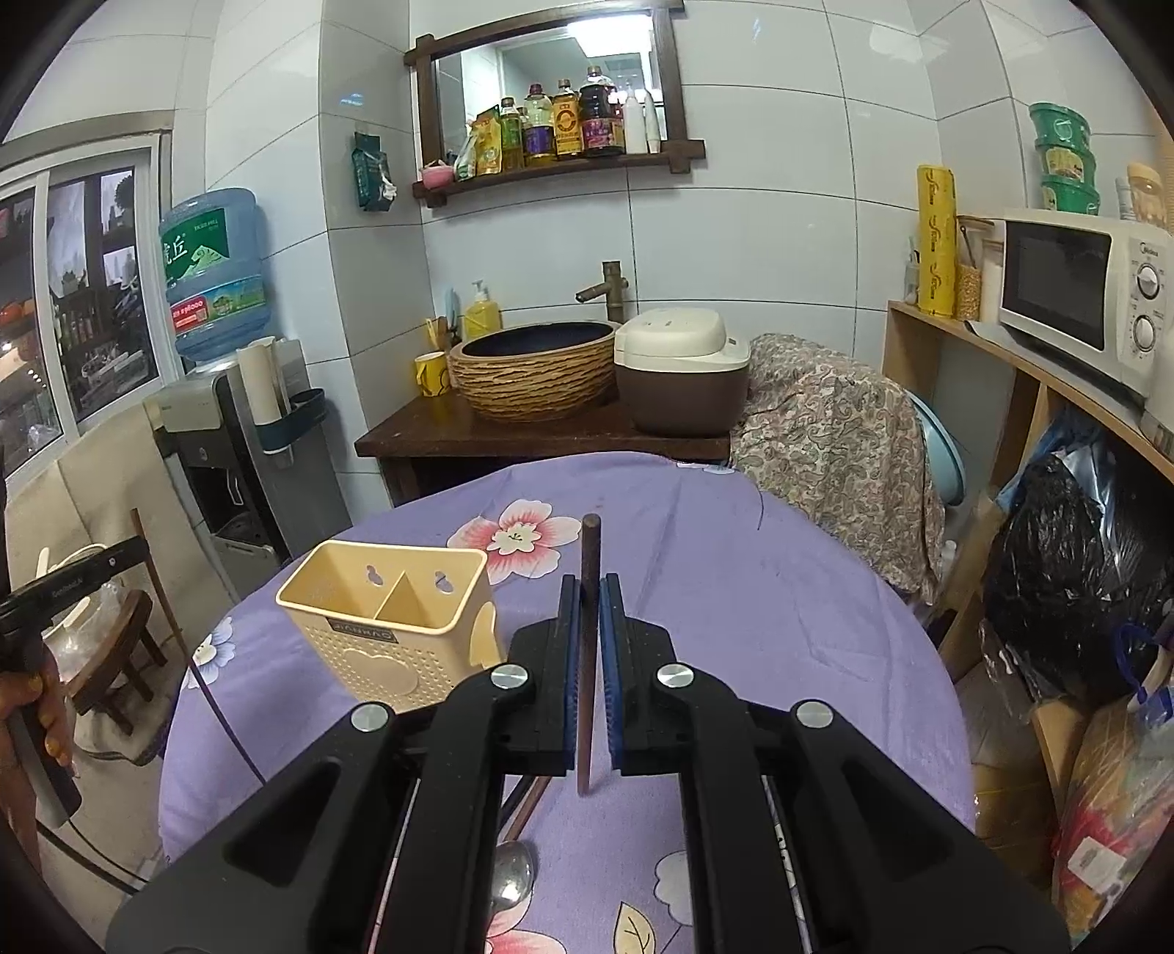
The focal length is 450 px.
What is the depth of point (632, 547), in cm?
50.1
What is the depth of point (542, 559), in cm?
50.0
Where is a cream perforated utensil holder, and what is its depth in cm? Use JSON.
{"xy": [381, 634], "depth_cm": 23.0}
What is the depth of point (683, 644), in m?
0.374
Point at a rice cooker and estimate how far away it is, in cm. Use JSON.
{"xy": [682, 376], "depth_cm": 68.2}
